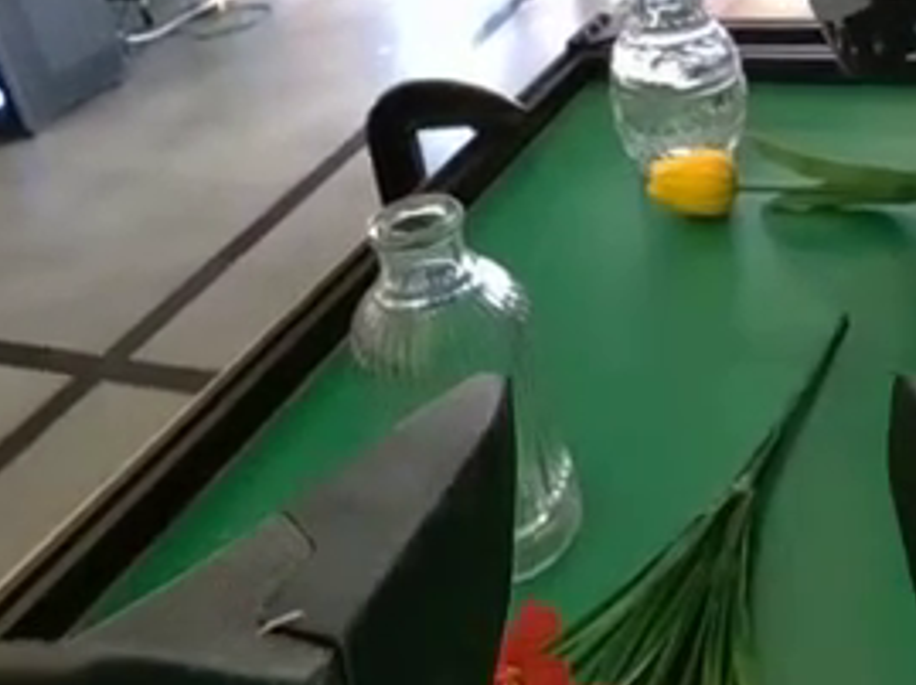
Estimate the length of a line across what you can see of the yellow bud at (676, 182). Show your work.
Physical size ~ 4.6 cm
Opposite edges: (645, 182), (733, 182)
Size in the image = 733 - 645 = 88 px
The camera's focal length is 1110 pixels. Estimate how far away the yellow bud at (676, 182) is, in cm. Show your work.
Distance = focal length * physical size / size in the image = 1110 * 4.6 / 88 = 58.0 cm
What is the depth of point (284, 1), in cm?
403.7
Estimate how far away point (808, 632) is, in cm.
33.7
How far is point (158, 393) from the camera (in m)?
1.972
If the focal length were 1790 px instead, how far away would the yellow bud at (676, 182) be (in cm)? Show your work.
Distance = focal length * physical size / size in the image = 1790 * 4.6 / 88 = 93.6 cm
